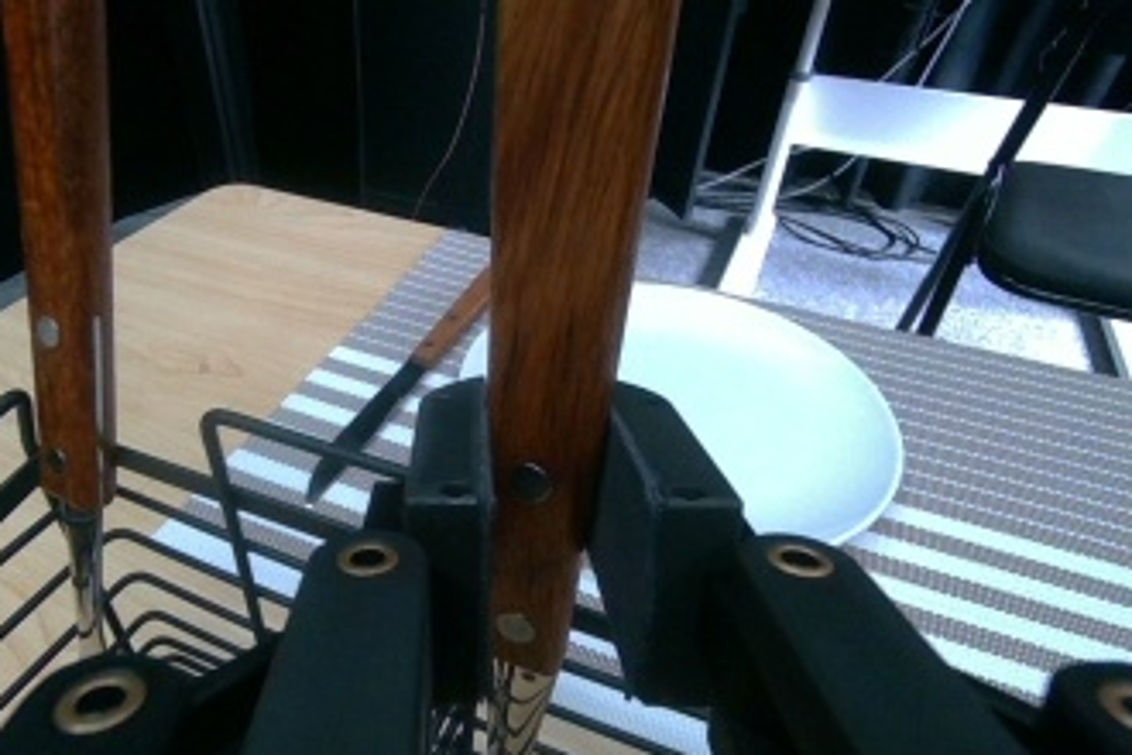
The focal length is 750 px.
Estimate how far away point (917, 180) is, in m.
1.900
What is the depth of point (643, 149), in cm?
6.4
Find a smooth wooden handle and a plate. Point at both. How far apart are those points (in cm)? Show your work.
Smooth wooden handle: at (39, 49), depth ≈ 11.5 cm
Plate: at (783, 406), depth ≈ 37.0 cm
Difference across the image ≈ 23.1 cm
Depth difference = 37.0 - 11.5 = 25.5 cm
Straight-line distance = √(difference across the image² + depth difference²) = √(23.1² + 25.5²) = 34.4 cm
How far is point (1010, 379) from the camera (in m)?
0.398
